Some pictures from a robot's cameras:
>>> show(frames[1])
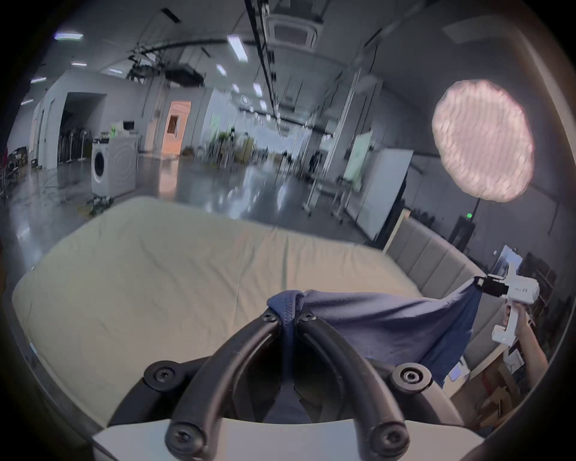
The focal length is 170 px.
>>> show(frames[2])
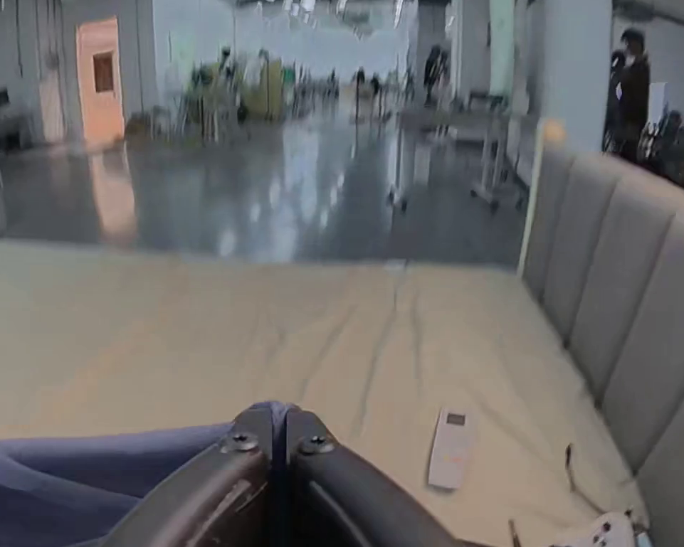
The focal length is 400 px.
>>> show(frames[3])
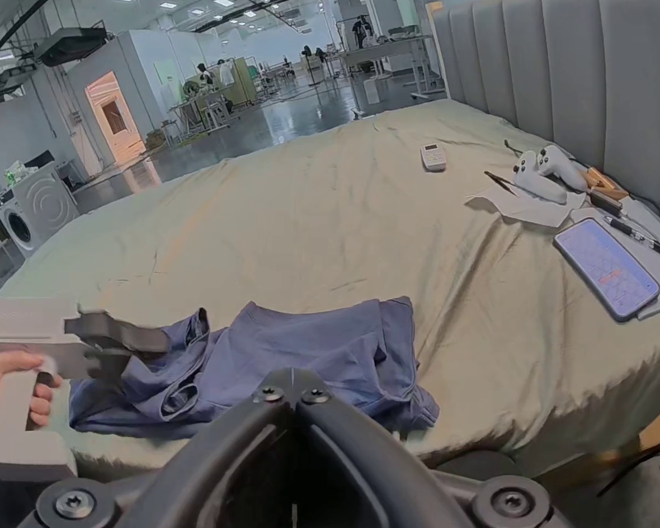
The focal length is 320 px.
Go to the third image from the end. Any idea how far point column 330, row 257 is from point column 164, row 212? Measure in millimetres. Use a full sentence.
The 3D distance between point column 330, row 257 and point column 164, row 212 comes to 1009mm.

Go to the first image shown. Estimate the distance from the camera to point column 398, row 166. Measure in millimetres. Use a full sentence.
Point column 398, row 166 sits 2498mm from the camera.

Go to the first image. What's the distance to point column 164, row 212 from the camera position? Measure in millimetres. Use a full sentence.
In camera coordinates, point column 164, row 212 has a depth of 828mm.

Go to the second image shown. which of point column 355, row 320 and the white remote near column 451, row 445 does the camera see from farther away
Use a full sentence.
Depth comparison of point column 355, row 320 and the white remote near column 451, row 445: the farther is point column 355, row 320.

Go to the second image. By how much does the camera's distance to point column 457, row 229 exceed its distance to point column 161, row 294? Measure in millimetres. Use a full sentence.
Point column 457, row 229 sits deeper in the scene than point column 161, row 294, by 1793mm.

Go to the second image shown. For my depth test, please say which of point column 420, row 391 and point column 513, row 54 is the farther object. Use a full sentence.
Comparing point column 420, row 391 with point column 513, row 54, the object at greater depth is point column 513, row 54.

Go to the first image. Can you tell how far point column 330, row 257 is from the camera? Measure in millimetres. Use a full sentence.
The distance from the camera to point column 330, row 257 comes out to 957mm.

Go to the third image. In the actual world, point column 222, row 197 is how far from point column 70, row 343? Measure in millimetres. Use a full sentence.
The segment joining point column 222, row 197 and point column 70, row 343 has a length of 660mm.

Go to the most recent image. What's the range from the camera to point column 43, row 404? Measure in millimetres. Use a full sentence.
The picture puts point column 43, row 404 at a depth of 205mm.

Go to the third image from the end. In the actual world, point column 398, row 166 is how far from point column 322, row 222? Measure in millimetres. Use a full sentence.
Point column 398, row 166 and point column 322, row 222 are 1779mm apart.

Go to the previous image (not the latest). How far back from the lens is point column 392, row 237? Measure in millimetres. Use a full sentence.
The depth of point column 392, row 237 is 2562mm.

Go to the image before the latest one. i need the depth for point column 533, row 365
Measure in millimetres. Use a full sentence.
The depth at point column 533, row 365 is 700mm.

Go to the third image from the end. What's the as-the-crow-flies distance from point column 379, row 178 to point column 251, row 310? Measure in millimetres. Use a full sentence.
The straight-line distance between point column 379, row 178 and point column 251, row 310 is 3564mm.

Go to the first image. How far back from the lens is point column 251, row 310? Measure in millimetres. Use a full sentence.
Measured from the camera, point column 251, row 310 is 489mm away.

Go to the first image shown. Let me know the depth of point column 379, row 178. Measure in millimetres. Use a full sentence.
From the lens, point column 379, row 178 is about 3122mm away.

